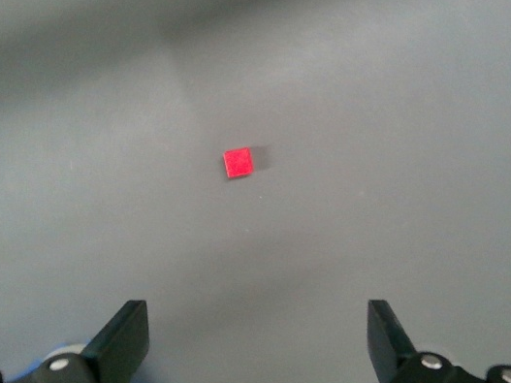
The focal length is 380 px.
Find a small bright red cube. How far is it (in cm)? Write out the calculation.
Position in the image: (239, 165)
Opposite edges: (225, 165), (251, 160)
Size in the image = sqrt((251 - 225)^2 + (165 - 160)^2) = 26 px
Physical size: about 4.1 cm
Distance = focal length * physical size / size in the image = 380 * 4.1 / 26 = 59.9 cm
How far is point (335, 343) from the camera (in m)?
0.63
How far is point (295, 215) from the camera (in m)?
0.59
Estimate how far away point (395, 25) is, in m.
0.54
